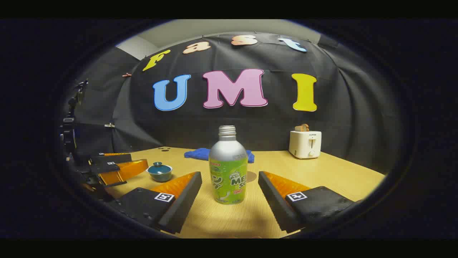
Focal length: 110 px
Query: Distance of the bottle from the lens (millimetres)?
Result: Approximately 168mm.
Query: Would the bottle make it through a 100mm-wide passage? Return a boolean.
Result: true
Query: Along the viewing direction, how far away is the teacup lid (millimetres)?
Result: Somewhere near 278mm.
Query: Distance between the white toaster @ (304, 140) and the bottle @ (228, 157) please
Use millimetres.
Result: 436mm or so.
